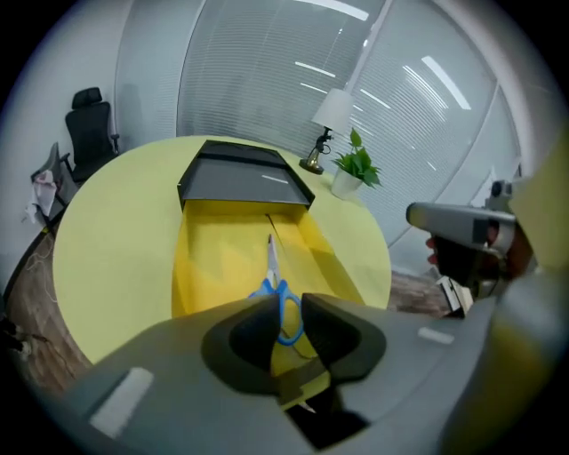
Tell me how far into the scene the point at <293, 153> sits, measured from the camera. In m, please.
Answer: ~0.813 meters
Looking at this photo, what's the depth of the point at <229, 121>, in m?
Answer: ~0.703 meters
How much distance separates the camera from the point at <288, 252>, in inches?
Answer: ~8.4 inches
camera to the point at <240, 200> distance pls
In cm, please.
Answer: ~18.4 centimeters
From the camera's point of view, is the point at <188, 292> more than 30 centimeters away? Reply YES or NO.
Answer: NO
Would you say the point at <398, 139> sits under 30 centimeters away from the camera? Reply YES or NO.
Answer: NO
